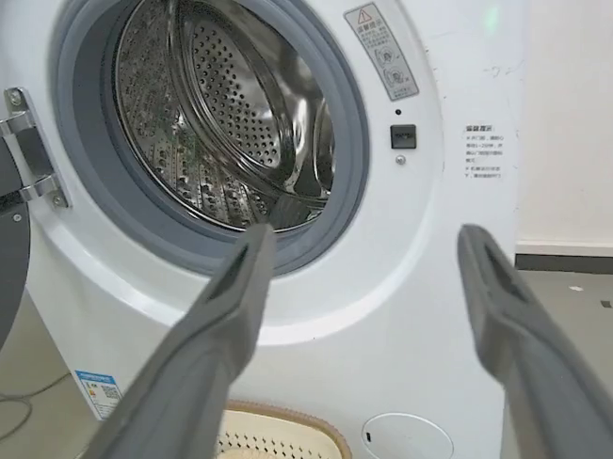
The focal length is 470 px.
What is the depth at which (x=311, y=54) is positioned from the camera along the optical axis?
38.3cm

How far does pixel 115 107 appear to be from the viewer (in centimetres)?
56.5

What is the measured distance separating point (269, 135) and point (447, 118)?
20.85 inches

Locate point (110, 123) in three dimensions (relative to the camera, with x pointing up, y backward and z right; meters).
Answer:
(0.125, -0.560, -0.228)

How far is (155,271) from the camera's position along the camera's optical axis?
0.58 meters

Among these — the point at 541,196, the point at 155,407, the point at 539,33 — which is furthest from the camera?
the point at 541,196

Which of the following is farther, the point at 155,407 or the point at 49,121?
the point at 49,121

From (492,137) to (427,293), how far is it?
0.557 feet

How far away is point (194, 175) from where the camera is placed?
2.419 ft

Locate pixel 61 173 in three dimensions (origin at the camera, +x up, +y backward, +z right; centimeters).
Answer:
(6.5, -55.4, -27.9)

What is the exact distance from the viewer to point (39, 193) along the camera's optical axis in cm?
54.9

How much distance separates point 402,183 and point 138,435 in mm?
376

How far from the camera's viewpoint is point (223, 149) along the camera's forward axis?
2.685 ft

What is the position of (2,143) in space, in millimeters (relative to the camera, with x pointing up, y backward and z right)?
(91, -508, -317)

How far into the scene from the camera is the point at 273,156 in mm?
867

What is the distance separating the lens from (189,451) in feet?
0.22

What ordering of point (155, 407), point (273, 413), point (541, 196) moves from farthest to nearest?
point (541, 196)
point (273, 413)
point (155, 407)

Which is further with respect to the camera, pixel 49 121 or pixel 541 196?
pixel 541 196

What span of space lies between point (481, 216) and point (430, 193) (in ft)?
0.17

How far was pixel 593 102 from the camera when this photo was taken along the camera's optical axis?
0.75 metres

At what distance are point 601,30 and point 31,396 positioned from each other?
1.19 meters

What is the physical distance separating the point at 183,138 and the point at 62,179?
22.0 cm

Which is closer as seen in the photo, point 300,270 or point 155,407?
point 155,407
